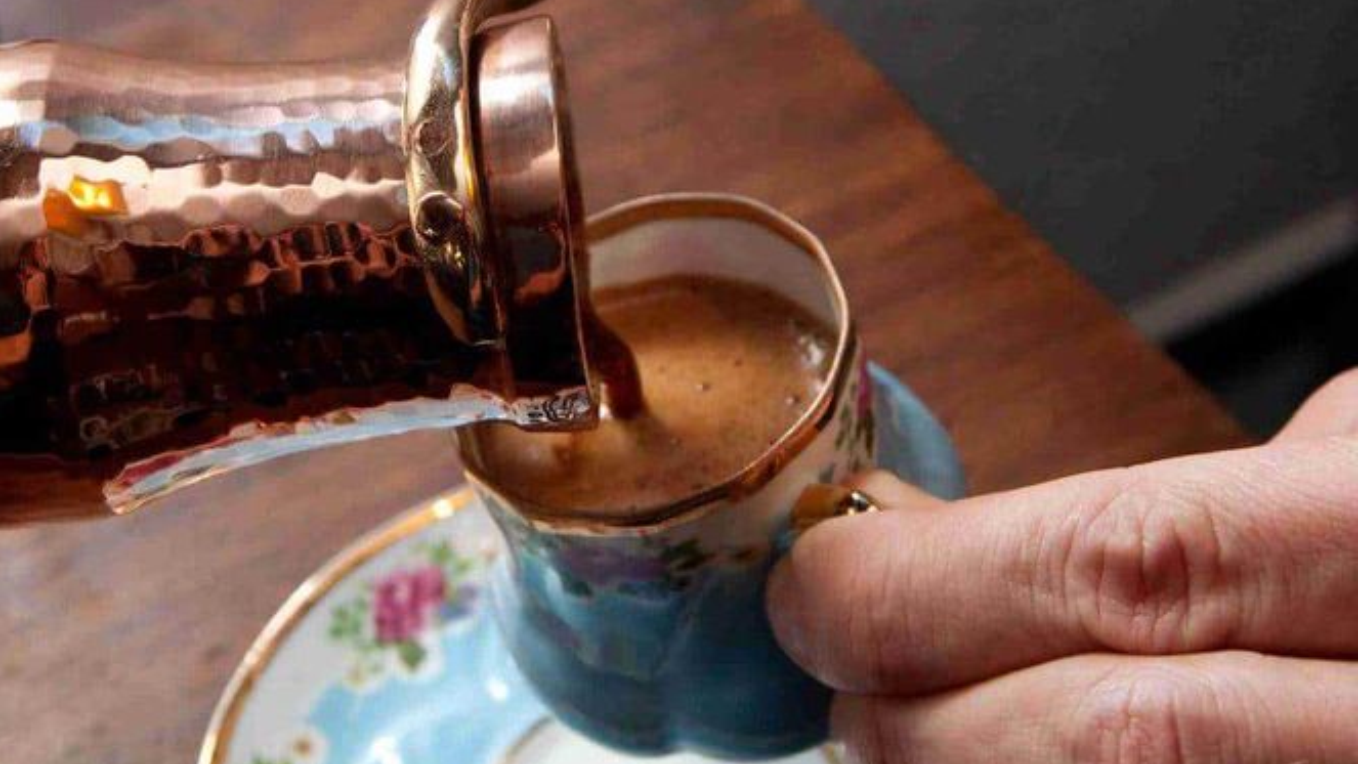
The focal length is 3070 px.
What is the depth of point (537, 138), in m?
0.32
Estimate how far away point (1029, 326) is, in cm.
46.1
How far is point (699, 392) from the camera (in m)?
0.40
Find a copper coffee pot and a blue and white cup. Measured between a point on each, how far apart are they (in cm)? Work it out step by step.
Copper coffee pot: pixel (271, 226), depth: about 31.7 cm
Blue and white cup: pixel (697, 554), depth: about 35.7 cm
Difference across the image: about 5.8 cm
Depth difference = 35.7 - 31.7 = 4.0 cm
Distance = sqrt(difference across the image^2 + depth difference^2) = sqrt(5.8^2 + 4.0^2) = 7.0 cm
